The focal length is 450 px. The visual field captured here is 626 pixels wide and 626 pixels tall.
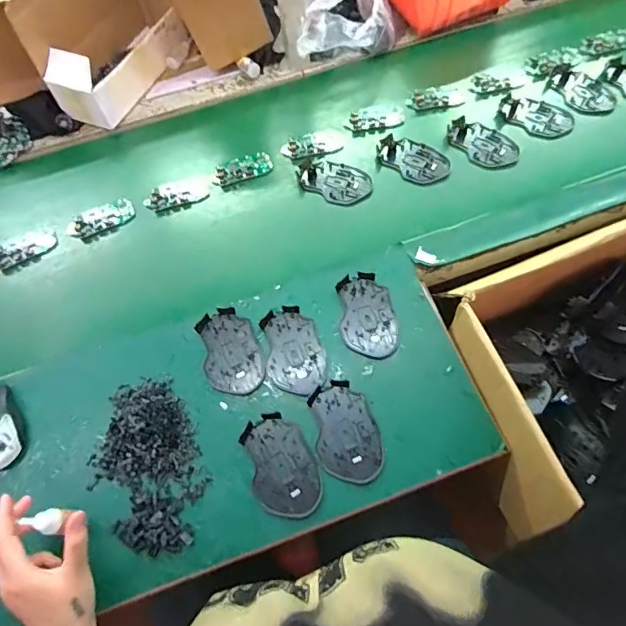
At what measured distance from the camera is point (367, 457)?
1.659 feet

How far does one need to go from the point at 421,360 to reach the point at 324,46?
57.4 cm

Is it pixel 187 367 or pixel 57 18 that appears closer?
pixel 187 367

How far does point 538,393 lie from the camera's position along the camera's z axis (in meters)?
0.557

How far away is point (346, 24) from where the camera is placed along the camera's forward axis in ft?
2.419

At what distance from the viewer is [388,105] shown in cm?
76.9

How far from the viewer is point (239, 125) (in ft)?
2.567

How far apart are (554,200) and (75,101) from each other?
785 millimetres

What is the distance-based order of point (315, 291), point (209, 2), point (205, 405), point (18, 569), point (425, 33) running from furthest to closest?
point (425, 33) > point (209, 2) > point (315, 291) > point (205, 405) > point (18, 569)

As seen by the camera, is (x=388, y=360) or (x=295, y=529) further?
(x=388, y=360)

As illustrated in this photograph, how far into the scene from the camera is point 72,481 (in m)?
0.520

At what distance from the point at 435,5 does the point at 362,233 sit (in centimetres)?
44.6

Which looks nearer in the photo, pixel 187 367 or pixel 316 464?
pixel 316 464

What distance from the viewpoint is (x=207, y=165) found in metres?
0.753

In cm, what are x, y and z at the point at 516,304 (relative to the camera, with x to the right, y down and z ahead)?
(28.8, -1.2, 63.2)

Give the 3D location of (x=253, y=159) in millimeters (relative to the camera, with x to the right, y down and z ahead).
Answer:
(-96, -249, 725)

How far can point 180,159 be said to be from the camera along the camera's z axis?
0.753 metres

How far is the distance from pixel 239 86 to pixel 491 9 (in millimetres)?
482

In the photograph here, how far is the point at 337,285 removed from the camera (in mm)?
603

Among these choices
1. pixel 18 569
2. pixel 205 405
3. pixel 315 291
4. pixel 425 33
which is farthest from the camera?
pixel 425 33

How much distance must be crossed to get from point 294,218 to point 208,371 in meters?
0.269

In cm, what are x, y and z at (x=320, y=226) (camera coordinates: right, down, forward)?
(1.1, -13.0, 66.9)

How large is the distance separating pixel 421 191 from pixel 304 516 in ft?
1.583
